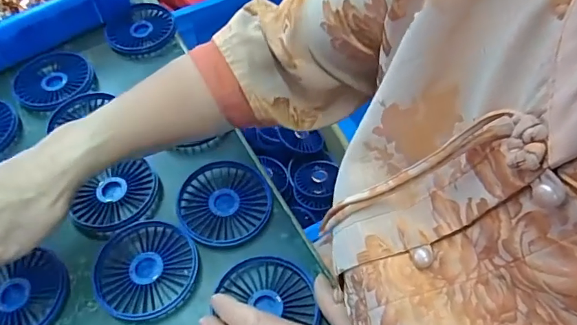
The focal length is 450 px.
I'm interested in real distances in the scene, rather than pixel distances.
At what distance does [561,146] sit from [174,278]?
31.3 cm

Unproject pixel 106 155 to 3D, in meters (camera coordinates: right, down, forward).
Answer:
(-0.129, -0.005, 0.316)

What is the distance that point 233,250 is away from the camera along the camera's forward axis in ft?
1.32

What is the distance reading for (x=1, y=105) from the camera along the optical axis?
1.630 ft

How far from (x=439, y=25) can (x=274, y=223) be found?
0.25 m

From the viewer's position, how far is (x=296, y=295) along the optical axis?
1.224ft

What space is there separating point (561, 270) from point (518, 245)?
0.070 feet

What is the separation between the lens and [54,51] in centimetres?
56.1

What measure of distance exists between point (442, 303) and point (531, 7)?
15.2 centimetres

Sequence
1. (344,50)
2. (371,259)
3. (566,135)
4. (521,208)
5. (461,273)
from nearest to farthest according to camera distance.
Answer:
(566,135) → (521,208) → (461,273) → (371,259) → (344,50)

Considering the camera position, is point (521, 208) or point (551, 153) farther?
point (521, 208)

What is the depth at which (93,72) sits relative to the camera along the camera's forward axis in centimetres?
52.7

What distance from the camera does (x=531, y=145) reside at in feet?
0.61

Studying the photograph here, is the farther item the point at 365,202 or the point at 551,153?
the point at 365,202

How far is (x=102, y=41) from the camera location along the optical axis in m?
0.57

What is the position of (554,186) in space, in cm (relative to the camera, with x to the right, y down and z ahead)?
(10.8, 1.0, 18.1)

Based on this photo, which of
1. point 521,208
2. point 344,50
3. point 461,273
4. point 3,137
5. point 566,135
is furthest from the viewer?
point 3,137

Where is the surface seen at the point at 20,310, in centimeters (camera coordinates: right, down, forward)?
(-22.3, 12.3, 37.1)

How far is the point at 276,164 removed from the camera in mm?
795

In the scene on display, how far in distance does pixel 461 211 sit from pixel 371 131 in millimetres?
66

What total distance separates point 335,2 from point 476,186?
15.7cm

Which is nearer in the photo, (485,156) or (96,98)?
(485,156)

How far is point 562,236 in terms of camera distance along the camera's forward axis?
18.8 cm
